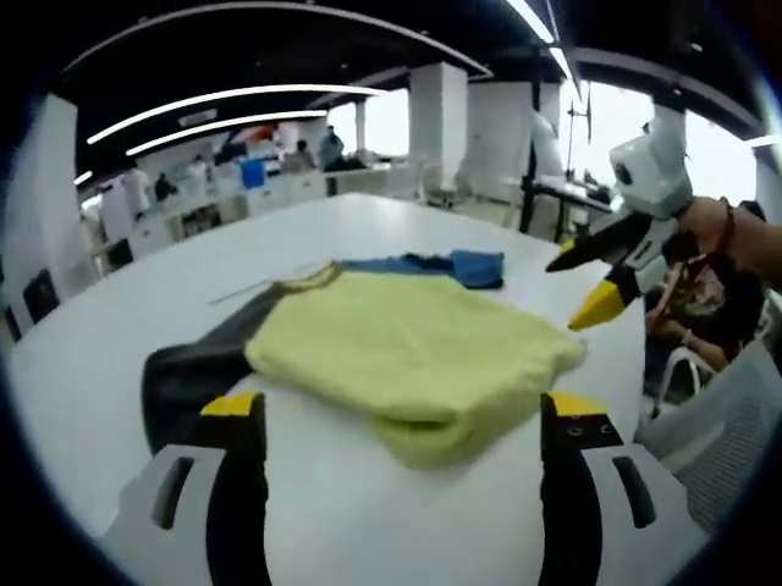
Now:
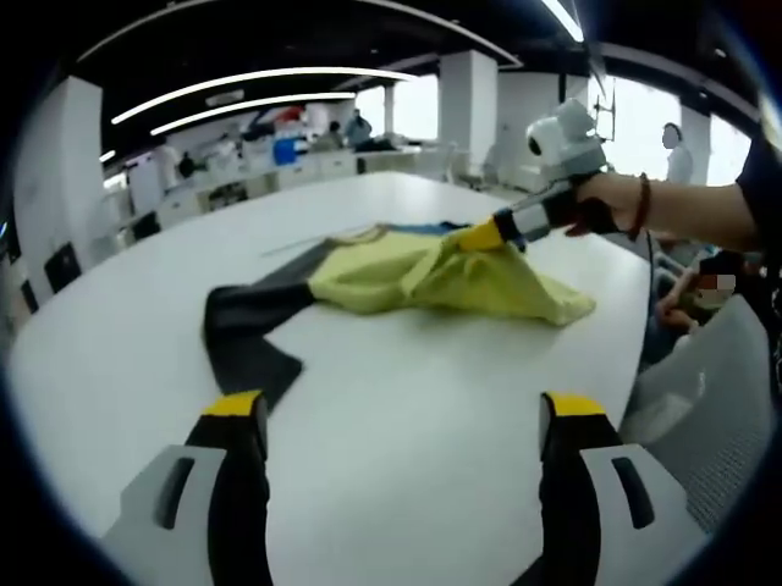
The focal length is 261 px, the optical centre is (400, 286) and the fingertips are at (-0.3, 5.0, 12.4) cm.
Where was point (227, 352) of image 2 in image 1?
[165, 429]
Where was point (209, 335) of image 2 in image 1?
[147, 409]
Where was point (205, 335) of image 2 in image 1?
[144, 408]
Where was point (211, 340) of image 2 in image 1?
[152, 414]
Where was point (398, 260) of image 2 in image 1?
[353, 311]
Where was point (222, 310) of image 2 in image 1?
[162, 378]
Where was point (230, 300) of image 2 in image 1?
[170, 366]
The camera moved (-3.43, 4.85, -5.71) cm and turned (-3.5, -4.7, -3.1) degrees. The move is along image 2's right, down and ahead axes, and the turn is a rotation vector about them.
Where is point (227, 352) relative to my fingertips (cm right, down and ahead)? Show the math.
Same point in image 1: (165, 429)
Lens distortion: too large to triangulate
Depth ≈ 23.1 cm
Right of the camera ≈ -18.8 cm
Down from the camera ≈ 7.1 cm
From the fingertips = (right, down, depth) − fingertips = (-18.8, 7.1, 23.1) − (-0.3, 5.0, 12.4) = (-18.5, 2.1, 10.7) cm
Between the fingers? no
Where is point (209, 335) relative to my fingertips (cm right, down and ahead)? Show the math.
Same point in image 1: (147, 409)
Lens distortion: too large to triangulate
Depth ≈ 22.6 cm
Right of the camera ≈ -21.1 cm
Down from the camera ≈ 5.3 cm
From the fingertips = (right, down, depth) − fingertips = (-21.1, 5.3, 22.6) − (-0.3, 5.0, 12.4) = (-20.8, 0.3, 10.2) cm
Between the fingers? no
